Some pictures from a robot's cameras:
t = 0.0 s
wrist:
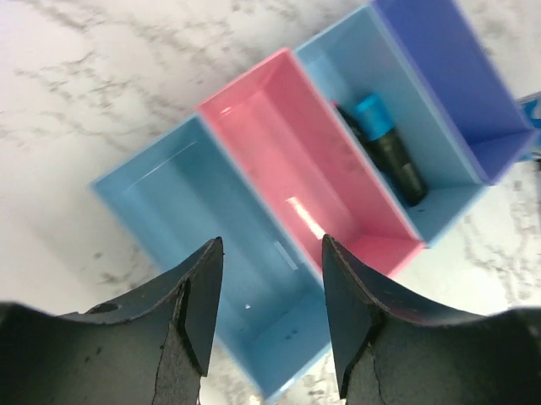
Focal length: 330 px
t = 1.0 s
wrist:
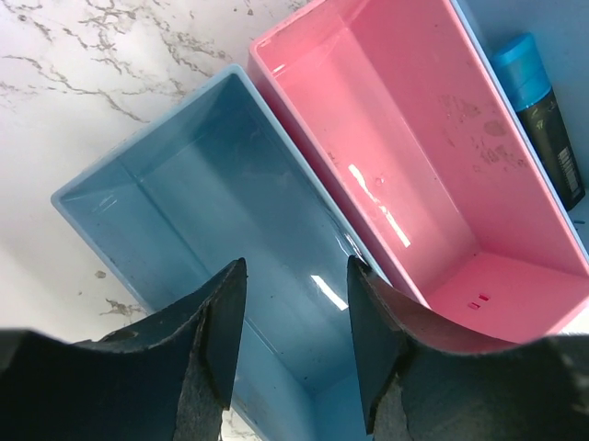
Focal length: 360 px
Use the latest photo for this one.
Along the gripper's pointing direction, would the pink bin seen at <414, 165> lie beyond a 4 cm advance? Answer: Yep
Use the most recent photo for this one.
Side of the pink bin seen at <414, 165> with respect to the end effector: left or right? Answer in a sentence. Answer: Relative to the end effector, the pink bin seen at <414, 165> falls on the right.
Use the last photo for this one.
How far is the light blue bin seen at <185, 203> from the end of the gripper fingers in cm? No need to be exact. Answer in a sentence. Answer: The distance separating the light blue bin seen at <185, 203> from the fingertips is 7 cm.
